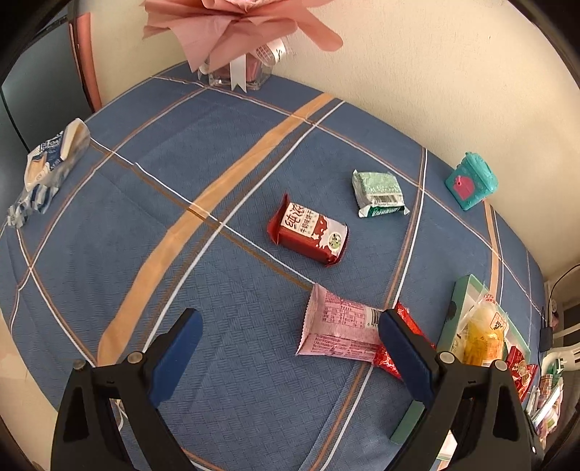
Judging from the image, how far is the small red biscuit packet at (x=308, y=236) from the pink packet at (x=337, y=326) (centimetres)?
8.6 cm
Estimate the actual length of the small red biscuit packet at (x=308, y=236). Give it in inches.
2.9 in
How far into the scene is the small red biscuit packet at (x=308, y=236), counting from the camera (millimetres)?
206 mm
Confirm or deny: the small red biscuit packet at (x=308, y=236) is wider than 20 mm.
yes
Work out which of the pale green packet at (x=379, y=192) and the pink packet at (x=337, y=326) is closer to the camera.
the pink packet
